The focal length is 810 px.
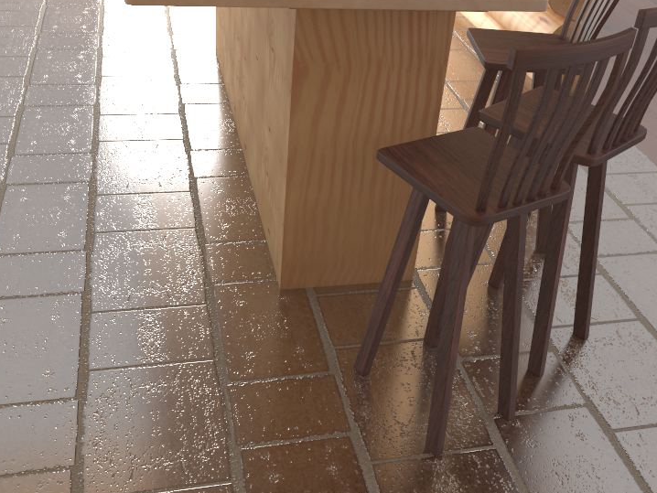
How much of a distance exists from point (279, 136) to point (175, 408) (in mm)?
1020

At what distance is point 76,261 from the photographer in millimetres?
3188

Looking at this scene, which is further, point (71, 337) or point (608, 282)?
point (608, 282)

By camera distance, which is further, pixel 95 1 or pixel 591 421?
pixel 95 1

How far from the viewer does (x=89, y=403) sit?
8.47 ft

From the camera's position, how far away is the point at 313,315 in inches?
119

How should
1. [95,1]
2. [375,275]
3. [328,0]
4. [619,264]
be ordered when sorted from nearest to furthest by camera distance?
[328,0] → [375,275] → [619,264] → [95,1]

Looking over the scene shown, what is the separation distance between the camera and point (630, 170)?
13.8 ft

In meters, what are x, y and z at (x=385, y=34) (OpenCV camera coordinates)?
(0.19, -0.70, 2.63)

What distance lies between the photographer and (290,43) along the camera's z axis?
2.64m

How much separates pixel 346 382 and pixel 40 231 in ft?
4.78

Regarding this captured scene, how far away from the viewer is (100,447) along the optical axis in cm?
244

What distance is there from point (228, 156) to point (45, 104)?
3.59 ft

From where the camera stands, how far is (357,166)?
289 cm

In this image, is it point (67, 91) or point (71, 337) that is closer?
point (71, 337)

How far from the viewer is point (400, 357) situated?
2863 mm

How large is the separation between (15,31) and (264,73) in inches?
105

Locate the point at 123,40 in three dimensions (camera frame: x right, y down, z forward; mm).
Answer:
(-1300, -1310, 5152)

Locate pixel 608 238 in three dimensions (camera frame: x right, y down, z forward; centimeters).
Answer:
(127, -4, 362)

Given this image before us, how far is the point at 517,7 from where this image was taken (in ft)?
7.52

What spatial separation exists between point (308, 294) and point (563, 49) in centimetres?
160

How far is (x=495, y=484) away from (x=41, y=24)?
428 cm

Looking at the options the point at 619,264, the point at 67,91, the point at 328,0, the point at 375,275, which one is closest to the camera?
the point at 328,0
